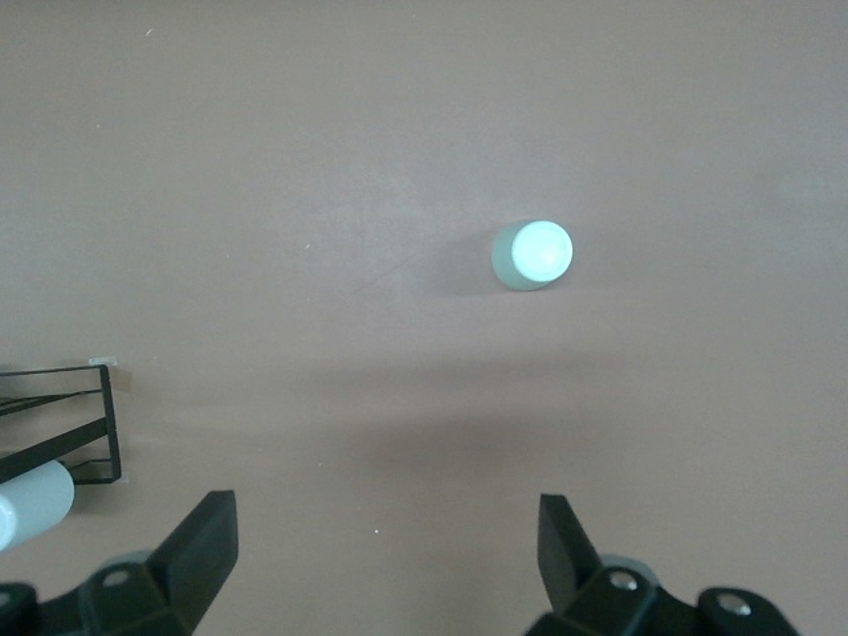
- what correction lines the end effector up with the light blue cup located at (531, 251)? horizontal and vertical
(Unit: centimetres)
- Right by 10.9 centimetres; up by 8.7 centimetres.
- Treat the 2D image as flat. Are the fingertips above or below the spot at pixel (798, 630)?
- Above.
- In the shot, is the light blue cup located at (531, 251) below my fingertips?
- No.
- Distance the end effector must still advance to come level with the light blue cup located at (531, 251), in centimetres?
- Around 31.6 centimetres.
